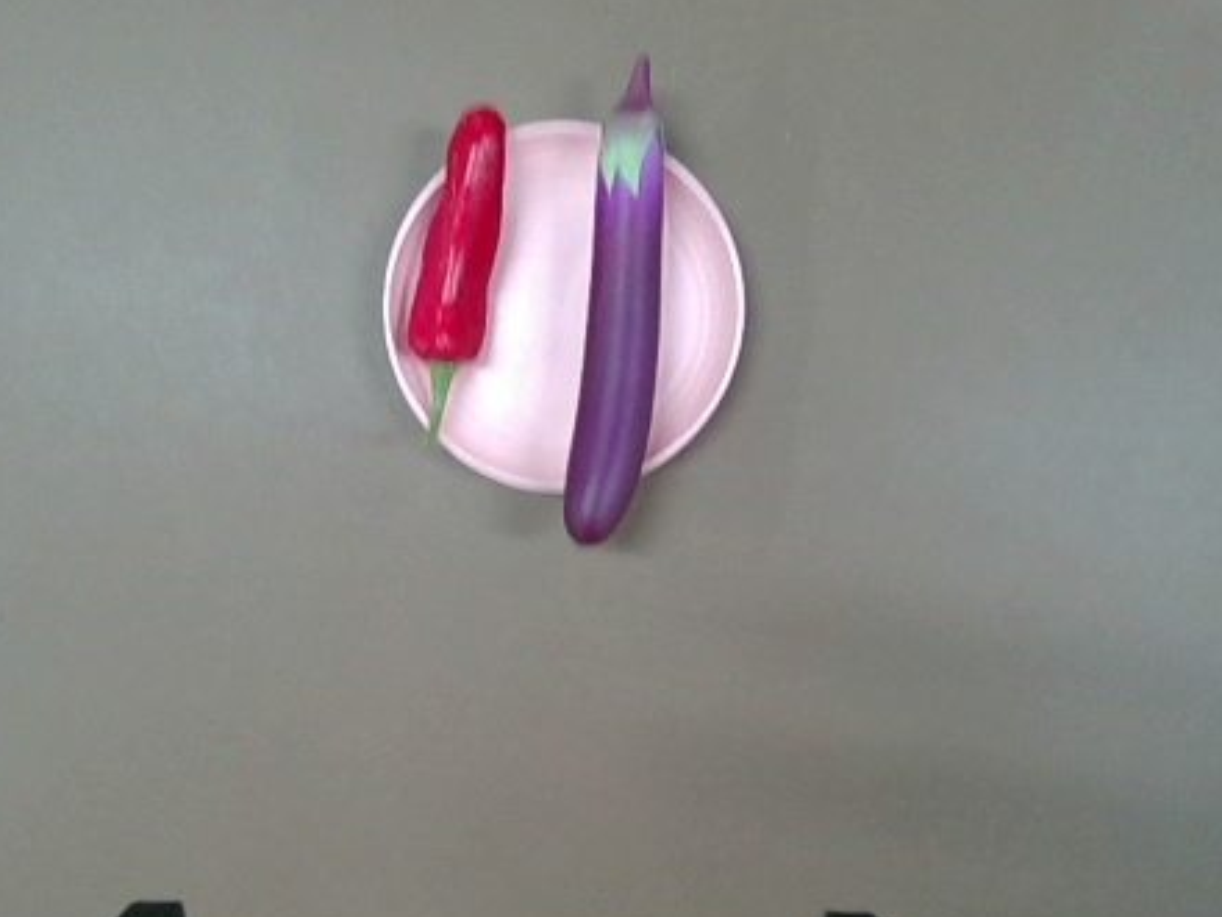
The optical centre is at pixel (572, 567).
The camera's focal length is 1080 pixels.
Input: Measured from the camera, what are the coordinates of the red chili pepper along x right, y down, z forward? Please use centimetres.
Output: [-6.6, -13.3, 57.2]
Input: Where would the long purple eggplant be in the camera's coordinate system (x right, y down, z forward)? Give x, y, z in centimetres.
Output: [2.2, -8.6, 55.6]
